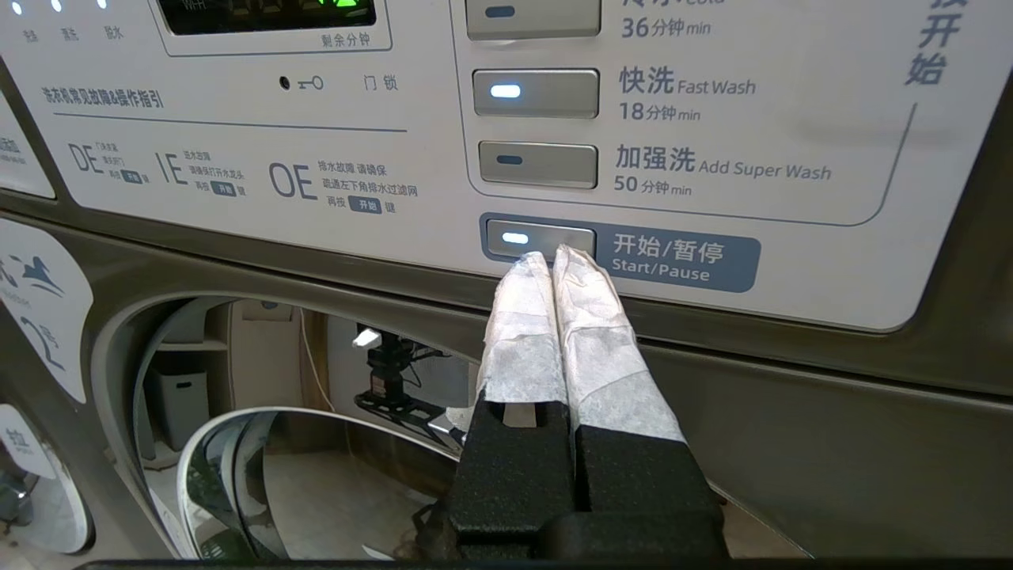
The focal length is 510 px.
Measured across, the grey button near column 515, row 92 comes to 1.0 cm.
